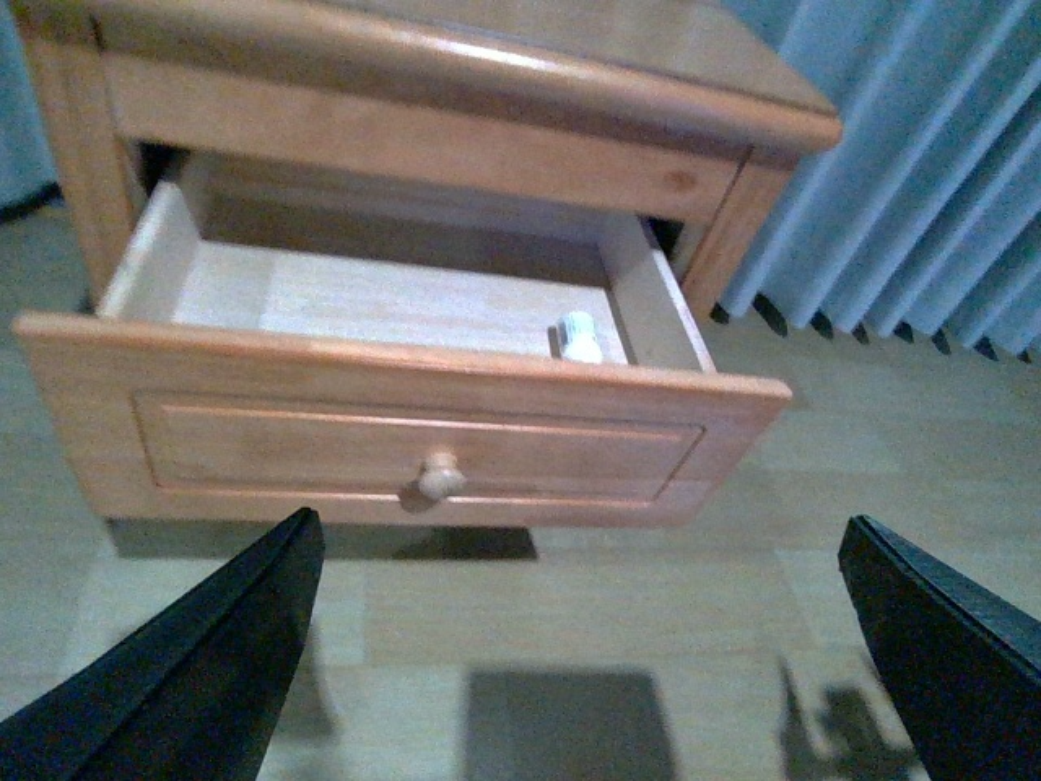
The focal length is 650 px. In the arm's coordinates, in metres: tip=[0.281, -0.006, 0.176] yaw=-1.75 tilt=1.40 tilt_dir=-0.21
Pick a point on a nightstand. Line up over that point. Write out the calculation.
Nightstand: at (490, 74)
Going straight down, the gripper lands: below the image
Error right in the image: about -0.025 m
Error up in the image: about 0.310 m
Image right, in the arm's axes = (cos(yaw), sin(yaw)) = (cos(-1.75), sin(-1.75)) = (-0.178, -0.984)
Image up, in the arm's axes = (-sin(yaw), cos(yaw)) = (0.984, -0.178)
Move = error right * image right + error up * image up = -0.025 * (-0.178, -0.984) + 0.310 * (0.984, -0.178) = (0.309, -0.031) m
New position = tip + move = (0.281, -0.006) + (0.309, -0.031) = (0.590, -0.037) m
Length of the move = sqrt(0.309^2 + (-0.031)^2) = 0.311 m
Lined up before the move (within 0.02 m)? 0.311 >= 0.02, so no
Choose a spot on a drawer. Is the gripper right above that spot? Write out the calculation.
Drawer: at (327, 448)
Going straight down, the gripper lands: below the image
Error right in the image: about -0.064 m
Error up in the image: about 0.154 m
Image right, in the arm's axes = (cos(yaw), sin(yaw)) = (cos(-1.75), sin(-1.75)) = (-0.178, -0.984)
Image up, in the arm's axes = (-sin(yaw), cos(yaw)) = (0.984, -0.178)
Move = error right * image right + error up * image up = -0.064 * (-0.178, -0.984) + 0.154 * (0.984, -0.178) = (0.163, 0.036) m
New position = tip + move = (0.281, -0.006) + (0.163, 0.036) = (0.444, 0.030) m
Length of the move = sqrt(0.163^2 + 0.036^2) = 0.167 m
Lined up (within 0.02 m)? 0.167 >= 0.02, so no
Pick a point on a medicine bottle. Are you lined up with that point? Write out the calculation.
Medicine bottle: at (581, 340)
Going straight down, the gripper lands: below the image
Error right in the image: about 0.073 m
Error up in the image: about 0.304 m
Image right, in the arm's axes = (cos(yaw), sin(yaw)) = (cos(-1.75), sin(-1.75)) = (-0.178, -0.984)
Image up, in the arm's axes = (-sin(yaw), cos(yaw)) = (0.984, -0.178)
Move = error right * image right + error up * image up = 0.073 * (-0.178, -0.984) + 0.304 * (0.984, -0.178) = (0.286, -0.126) m
New position = tip + move = (0.281, -0.006) + (0.286, -0.126) = (0.567, -0.132) m
Length of the move = sqrt(0.286^2 + (-0.126)^2) = 0.313 m
Lined up (within 0.02 m)? 0.313 >= 0.02, so no
